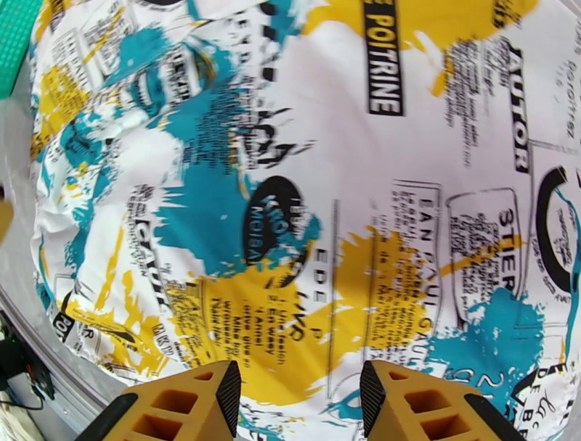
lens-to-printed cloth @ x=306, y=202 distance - 15 centimetres
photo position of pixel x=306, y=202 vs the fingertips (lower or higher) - higher
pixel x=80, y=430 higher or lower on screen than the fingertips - lower
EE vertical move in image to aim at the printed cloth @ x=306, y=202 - up
